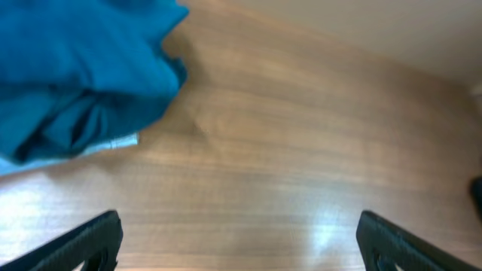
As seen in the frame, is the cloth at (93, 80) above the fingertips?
yes

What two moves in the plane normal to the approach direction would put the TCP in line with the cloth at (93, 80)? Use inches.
5.8 inches left and 0.6 inches up

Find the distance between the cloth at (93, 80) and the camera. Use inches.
9.5 inches

